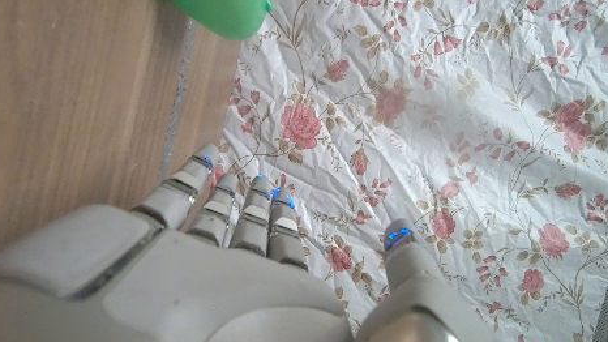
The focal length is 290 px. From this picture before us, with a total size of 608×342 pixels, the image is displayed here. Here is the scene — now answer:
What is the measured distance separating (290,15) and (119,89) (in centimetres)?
44.0

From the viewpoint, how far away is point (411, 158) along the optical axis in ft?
1.891

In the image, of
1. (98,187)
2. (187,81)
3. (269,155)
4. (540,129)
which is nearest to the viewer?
(98,187)

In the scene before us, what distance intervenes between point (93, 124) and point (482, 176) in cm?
63.9

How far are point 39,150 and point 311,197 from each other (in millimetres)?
452

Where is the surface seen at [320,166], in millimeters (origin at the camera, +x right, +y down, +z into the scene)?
(28, -7, 551)

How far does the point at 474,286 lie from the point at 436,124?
30.1 centimetres

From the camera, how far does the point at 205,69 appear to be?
1.117 feet

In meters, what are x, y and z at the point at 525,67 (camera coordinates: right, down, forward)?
(0.412, -0.179, 0.588)

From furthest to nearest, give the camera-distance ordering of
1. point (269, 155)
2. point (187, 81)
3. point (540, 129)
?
point (540, 129) > point (269, 155) > point (187, 81)

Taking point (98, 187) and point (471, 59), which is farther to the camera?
point (471, 59)

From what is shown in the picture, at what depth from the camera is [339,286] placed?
0.561 meters

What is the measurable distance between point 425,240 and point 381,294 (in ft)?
0.417

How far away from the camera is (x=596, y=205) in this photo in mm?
619

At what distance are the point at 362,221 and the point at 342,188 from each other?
0.225 feet

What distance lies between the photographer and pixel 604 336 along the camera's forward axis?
3.929 ft

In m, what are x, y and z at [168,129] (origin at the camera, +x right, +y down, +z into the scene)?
(-0.126, -0.035, 0.264)

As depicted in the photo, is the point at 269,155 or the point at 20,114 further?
the point at 269,155

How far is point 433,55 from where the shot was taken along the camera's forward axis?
567mm

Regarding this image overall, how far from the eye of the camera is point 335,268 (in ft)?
1.834

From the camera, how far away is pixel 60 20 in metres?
0.119

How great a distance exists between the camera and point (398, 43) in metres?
0.558

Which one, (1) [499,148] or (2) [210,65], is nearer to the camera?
(2) [210,65]
